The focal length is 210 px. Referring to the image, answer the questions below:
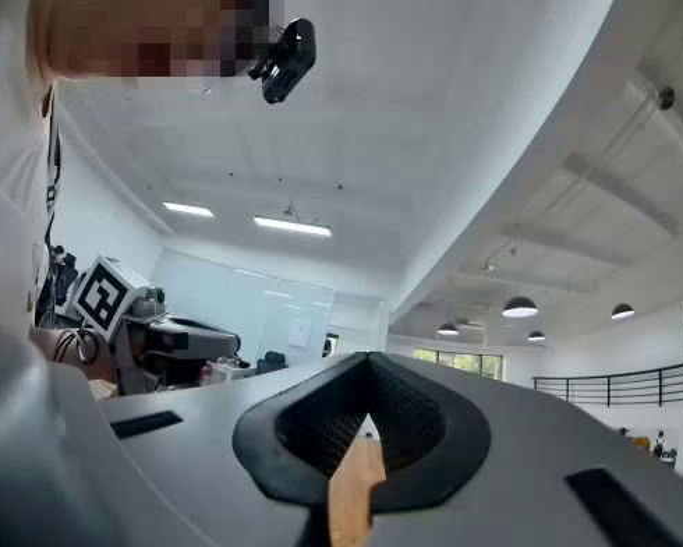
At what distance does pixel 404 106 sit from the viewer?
181.8cm

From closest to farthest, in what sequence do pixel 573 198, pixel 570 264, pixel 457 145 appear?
pixel 457 145 < pixel 573 198 < pixel 570 264

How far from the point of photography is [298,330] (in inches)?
146.68

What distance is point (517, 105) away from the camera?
1.917ft

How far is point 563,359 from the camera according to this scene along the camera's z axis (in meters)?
4.50

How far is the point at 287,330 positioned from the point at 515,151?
3.82 meters

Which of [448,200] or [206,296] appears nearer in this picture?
[448,200]

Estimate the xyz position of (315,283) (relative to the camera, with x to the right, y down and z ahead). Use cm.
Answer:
(-48.1, 19.7, 398.5)

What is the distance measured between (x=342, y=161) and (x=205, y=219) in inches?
140.88

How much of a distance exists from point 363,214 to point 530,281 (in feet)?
15.16

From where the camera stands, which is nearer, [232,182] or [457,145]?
[457,145]

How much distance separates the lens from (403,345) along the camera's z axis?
6.59 m

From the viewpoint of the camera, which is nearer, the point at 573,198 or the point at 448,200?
the point at 448,200

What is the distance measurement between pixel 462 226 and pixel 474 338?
21.353ft

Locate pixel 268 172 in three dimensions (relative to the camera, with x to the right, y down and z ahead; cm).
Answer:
(-126.2, -163.5, 324.5)

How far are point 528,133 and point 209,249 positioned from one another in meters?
5.12

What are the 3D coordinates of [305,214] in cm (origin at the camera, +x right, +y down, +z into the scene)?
(-69.5, -111.2, 393.8)

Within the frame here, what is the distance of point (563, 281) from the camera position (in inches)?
148.19

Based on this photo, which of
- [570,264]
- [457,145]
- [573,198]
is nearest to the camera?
[457,145]

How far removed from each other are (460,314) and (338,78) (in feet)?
23.27

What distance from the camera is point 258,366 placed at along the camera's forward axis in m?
3.16

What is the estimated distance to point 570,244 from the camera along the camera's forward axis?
2.75m

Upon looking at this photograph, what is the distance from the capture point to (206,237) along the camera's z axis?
4.31 m
